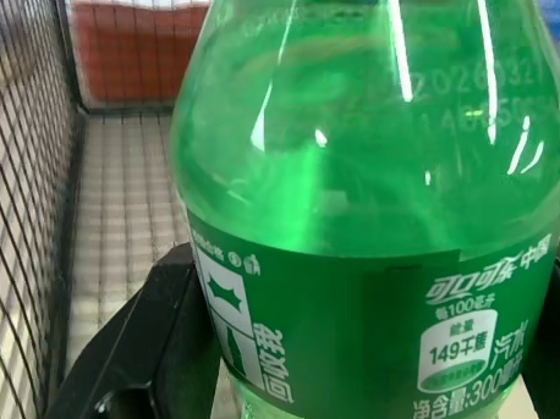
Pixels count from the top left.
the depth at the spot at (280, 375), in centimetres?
6.6 cm
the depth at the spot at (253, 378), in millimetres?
69 mm
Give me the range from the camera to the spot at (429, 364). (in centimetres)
5.9 cm
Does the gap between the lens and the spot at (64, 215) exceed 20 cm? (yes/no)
Yes
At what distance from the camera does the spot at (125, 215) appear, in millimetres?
293 mm
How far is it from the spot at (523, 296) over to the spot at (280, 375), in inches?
1.3 in
